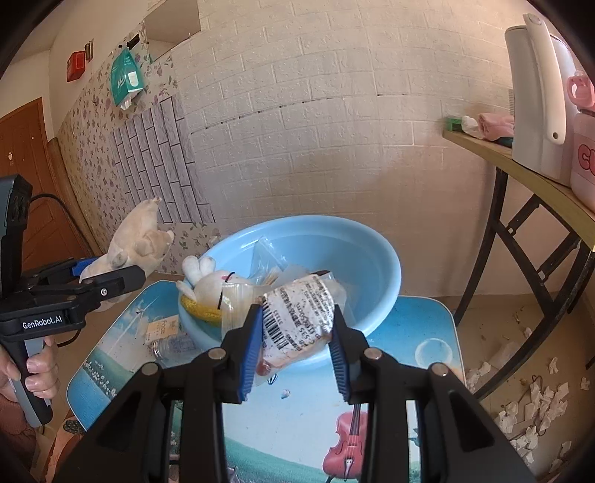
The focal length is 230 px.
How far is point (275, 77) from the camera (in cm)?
54.9
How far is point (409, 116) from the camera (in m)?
0.510
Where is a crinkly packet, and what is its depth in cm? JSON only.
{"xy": [298, 320], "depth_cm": 10.3}
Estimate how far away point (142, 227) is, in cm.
15.1
